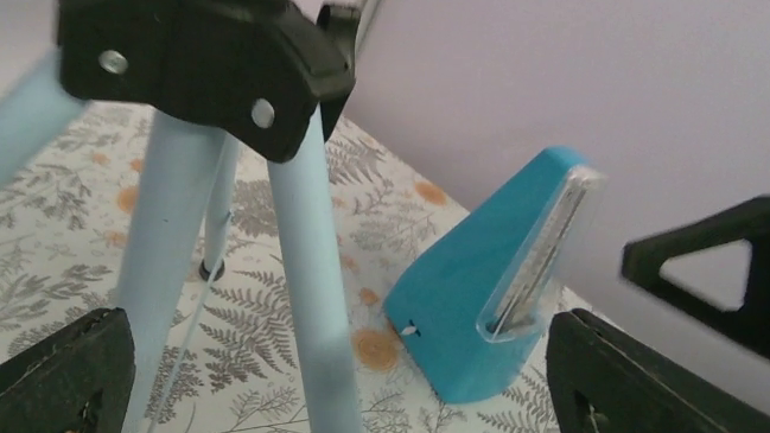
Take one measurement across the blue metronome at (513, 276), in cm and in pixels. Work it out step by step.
Physical size ≈ 18.1 cm
Edges: (416, 363), (591, 208)
Apparent size = √((591 − 416)² + (363 − 208)²) = 234 px
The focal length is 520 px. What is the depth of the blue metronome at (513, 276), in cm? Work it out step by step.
Depth = focal length × physical size ÷ apparent size = 520 × 18.1 ÷ 234 = 40.2 cm
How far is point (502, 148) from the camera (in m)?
0.682
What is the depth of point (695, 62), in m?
0.538
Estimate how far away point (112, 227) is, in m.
0.418
